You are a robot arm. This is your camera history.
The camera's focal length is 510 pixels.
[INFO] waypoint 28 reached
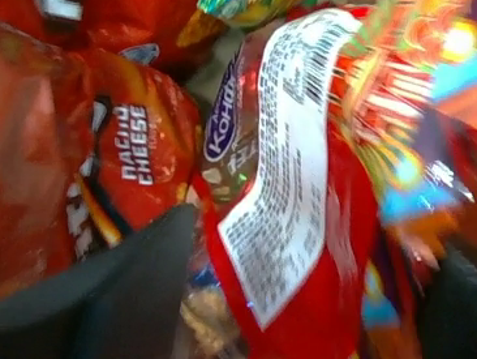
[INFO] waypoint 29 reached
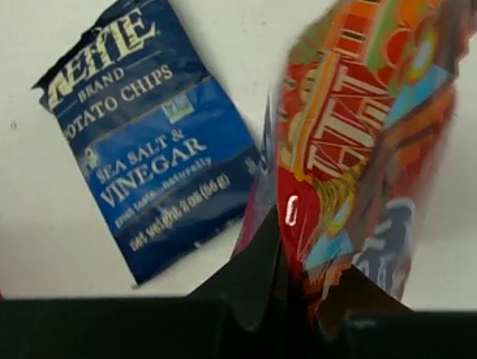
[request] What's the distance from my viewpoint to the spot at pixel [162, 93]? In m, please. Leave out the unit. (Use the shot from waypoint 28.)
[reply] 0.246
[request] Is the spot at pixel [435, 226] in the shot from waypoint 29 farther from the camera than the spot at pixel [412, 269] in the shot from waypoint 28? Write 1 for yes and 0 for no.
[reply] 1
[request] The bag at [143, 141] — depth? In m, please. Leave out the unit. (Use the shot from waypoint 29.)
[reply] 0.390
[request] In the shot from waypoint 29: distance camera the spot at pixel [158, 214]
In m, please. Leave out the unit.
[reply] 0.387
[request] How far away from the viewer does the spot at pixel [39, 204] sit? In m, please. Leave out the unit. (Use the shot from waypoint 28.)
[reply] 0.157
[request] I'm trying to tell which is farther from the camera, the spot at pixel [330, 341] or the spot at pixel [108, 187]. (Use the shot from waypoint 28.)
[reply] spot at pixel [108, 187]
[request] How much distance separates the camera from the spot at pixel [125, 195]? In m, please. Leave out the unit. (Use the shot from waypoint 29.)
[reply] 0.394
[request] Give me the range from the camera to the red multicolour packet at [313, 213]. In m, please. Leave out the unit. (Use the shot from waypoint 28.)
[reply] 0.146
